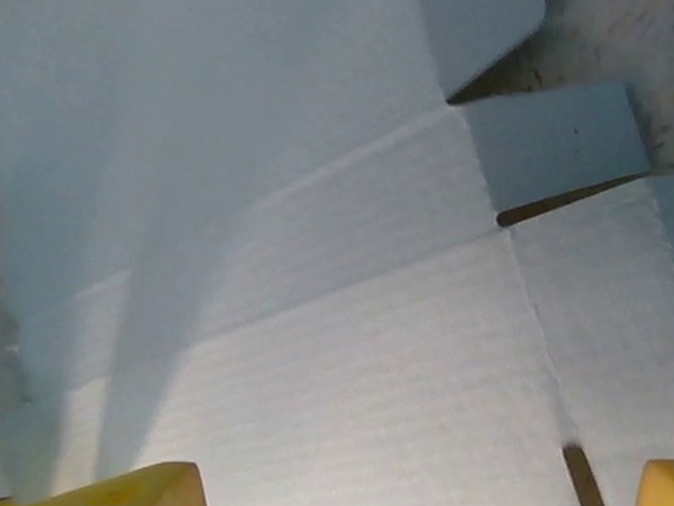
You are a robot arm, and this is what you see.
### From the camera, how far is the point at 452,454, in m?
The camera is 0.149 m from the point at 452,454.

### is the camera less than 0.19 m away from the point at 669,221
yes

